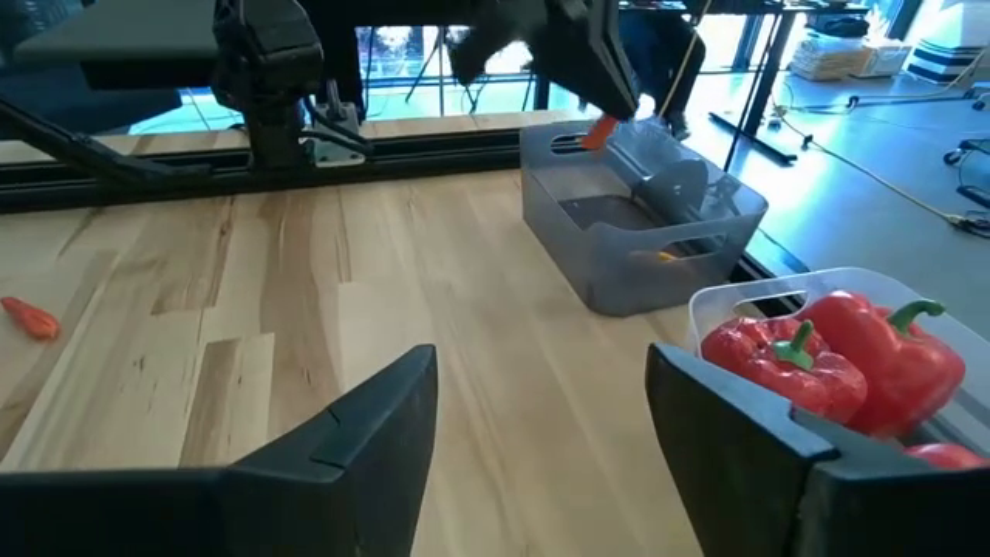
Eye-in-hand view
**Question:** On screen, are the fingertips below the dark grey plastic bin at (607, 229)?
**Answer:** Yes.

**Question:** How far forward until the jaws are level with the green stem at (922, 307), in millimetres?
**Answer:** 141 millimetres.

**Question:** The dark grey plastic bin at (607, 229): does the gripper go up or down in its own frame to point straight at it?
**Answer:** Down.

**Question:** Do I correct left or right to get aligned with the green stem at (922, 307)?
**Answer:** Right.

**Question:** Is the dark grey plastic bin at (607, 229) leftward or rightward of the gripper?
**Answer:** Right.

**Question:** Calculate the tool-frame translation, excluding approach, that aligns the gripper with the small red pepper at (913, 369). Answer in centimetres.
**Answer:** Right: 18.7 centimetres and down: 6.9 centimetres.

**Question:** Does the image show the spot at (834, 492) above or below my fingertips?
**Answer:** Below.

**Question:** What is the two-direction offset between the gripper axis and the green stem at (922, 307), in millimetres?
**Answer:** Right: 206 millimetres and down: 48 millimetres.

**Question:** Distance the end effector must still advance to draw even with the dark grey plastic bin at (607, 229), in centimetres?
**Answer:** 23.2 centimetres.

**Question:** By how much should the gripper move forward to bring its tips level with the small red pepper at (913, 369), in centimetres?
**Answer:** 11.4 centimetres.

